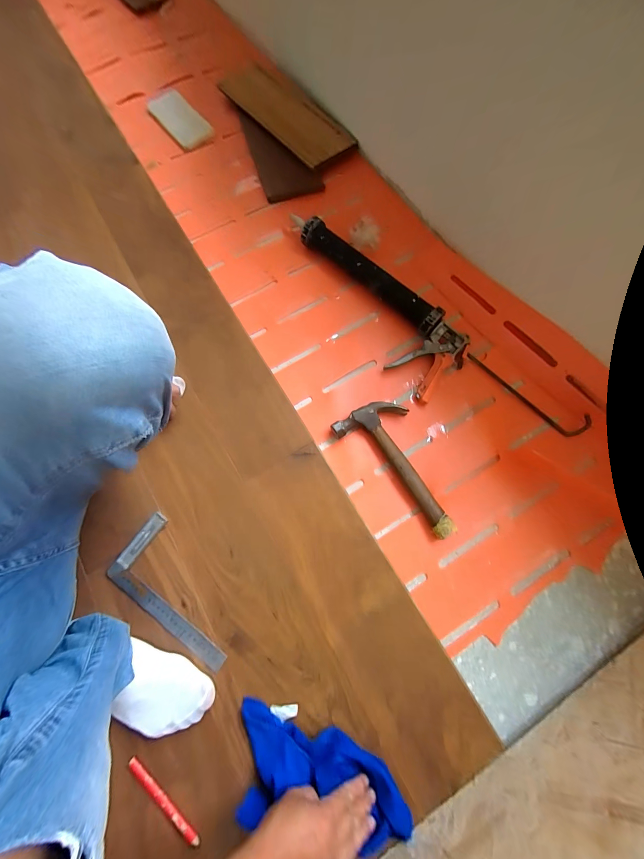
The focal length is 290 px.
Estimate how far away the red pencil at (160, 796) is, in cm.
41.5
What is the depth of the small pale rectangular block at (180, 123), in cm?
82.3
